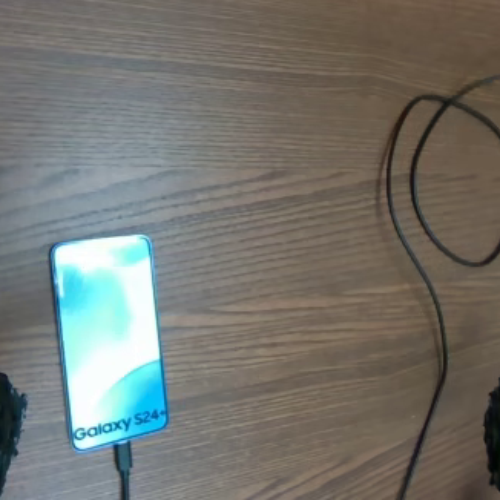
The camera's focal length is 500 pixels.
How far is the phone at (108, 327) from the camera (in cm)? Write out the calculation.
Real size ~ 15.8 cm
Opposite edges: (99, 238), (120, 441)
Size in the image = sqrt((120 - 99)**2 + (441 - 238)**2) = 204 px
Depth = focal length * real size / size in the image = 500 * 15.8 / 204 = 38.7 cm
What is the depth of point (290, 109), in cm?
47.8
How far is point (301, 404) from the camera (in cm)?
46.9
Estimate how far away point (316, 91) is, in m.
0.49
